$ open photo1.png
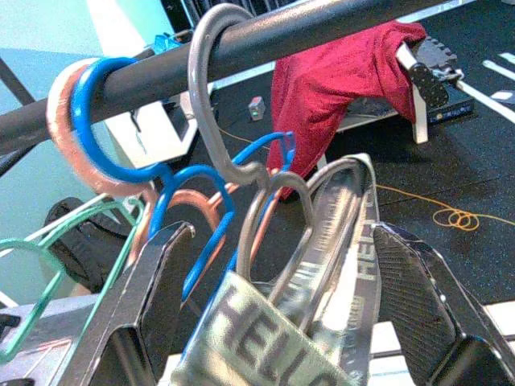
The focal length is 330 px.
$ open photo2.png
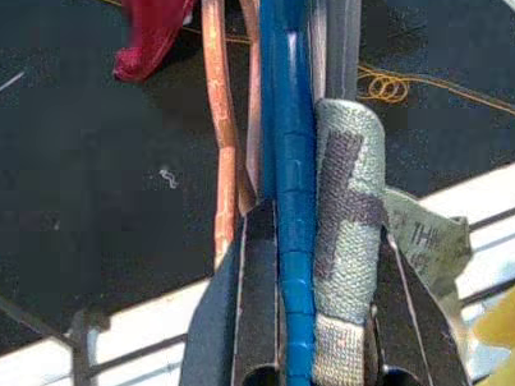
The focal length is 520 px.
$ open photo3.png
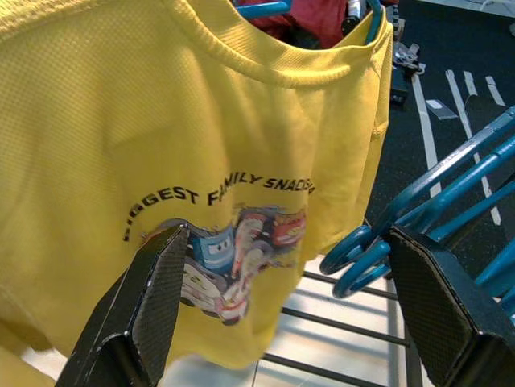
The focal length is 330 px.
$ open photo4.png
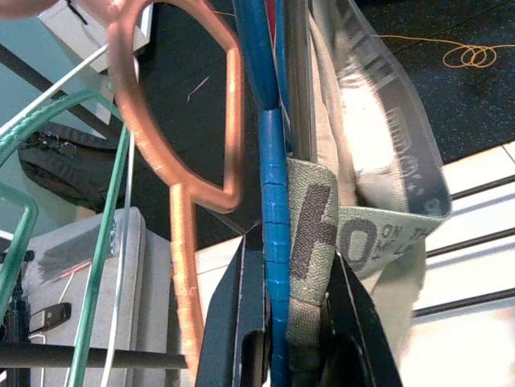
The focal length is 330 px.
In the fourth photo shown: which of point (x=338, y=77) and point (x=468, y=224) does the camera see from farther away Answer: That would be point (x=468, y=224).
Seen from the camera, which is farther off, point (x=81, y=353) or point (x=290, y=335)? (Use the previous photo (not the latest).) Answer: point (x=290, y=335)
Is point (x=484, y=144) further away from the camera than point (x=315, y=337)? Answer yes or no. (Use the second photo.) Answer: yes
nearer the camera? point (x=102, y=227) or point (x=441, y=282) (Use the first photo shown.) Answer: Should be point (x=441, y=282).
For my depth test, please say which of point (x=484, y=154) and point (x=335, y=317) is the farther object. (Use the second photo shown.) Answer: Point (x=484, y=154) is further.
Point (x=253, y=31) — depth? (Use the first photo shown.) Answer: Point (x=253, y=31) sits about 11.6 cm away.
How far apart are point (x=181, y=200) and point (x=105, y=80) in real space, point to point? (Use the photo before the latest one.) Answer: Around 11.0 cm, point to point.
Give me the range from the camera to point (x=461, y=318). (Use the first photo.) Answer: Its depth is about 6.8 cm.
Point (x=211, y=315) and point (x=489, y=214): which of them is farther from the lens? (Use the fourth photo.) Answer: Farther: point (x=489, y=214)
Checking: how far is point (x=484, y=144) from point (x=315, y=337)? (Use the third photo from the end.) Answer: 101.8 cm or so.
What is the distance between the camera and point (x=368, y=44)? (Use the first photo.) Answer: Around 104.8 cm.
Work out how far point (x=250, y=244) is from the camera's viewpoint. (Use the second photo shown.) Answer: Somewhere near 8.2 cm.
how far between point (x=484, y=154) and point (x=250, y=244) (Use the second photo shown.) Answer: Around 100.1 cm, point to point.
